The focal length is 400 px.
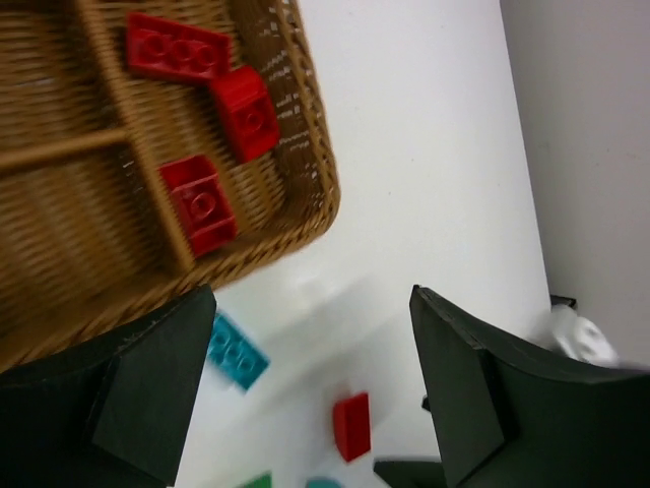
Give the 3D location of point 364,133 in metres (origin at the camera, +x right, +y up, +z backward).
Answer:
(0.034, 0.108, -0.389)

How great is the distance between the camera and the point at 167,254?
10.21 inches

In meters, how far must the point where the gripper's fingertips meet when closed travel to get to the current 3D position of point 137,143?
0.141

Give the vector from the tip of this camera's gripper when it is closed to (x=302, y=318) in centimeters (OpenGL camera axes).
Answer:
(-1.8, -4.9, -21.4)

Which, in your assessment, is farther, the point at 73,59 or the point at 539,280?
the point at 539,280

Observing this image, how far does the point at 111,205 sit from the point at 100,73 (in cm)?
8.3

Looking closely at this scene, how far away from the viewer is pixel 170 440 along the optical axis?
0.109 meters

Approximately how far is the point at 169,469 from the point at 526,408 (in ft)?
0.310

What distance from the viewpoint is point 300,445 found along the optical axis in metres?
0.373

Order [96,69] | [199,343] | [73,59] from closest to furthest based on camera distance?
[199,343] < [96,69] < [73,59]

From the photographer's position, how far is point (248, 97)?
0.892 feet

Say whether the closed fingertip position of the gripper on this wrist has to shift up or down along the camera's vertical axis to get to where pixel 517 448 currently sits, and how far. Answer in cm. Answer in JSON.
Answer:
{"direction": "down", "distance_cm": 1.7}

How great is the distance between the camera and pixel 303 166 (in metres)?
0.304

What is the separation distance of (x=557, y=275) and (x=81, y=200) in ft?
2.323

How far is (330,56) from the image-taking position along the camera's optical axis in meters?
0.359

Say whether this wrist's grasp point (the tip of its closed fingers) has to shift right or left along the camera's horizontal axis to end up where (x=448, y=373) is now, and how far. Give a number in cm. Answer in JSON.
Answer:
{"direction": "right", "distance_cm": 3.8}

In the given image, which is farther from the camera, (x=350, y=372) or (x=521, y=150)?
(x=521, y=150)

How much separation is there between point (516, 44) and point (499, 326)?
0.402m

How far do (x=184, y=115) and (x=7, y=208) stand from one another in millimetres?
122

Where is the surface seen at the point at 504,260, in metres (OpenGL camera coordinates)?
(0.246, -0.023, -0.557)

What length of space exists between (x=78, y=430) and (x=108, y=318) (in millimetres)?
167

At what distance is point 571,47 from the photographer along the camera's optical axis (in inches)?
20.27

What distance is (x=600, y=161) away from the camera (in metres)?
0.553

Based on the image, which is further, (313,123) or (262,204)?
(262,204)

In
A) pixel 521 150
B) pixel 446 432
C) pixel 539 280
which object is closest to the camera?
pixel 446 432

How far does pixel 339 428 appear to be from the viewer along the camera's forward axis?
1.258ft

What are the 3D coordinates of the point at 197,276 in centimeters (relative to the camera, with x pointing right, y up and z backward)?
(-8.1, -1.9, -24.4)
